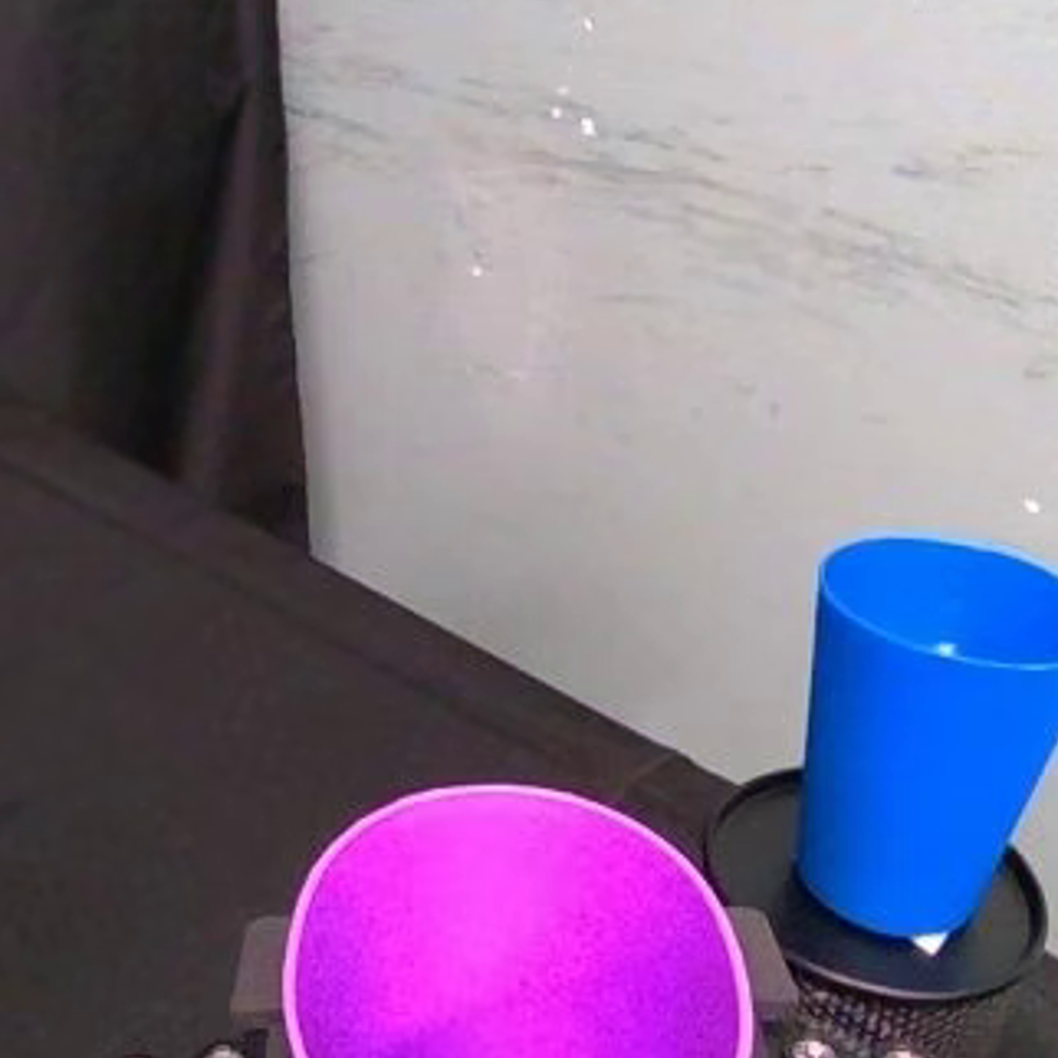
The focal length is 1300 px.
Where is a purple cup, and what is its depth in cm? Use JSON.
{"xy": [514, 967], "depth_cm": 16.9}
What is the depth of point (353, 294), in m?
1.01
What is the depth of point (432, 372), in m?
0.97
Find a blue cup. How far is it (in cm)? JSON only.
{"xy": [944, 793], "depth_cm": 28.1}
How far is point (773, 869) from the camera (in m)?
0.33
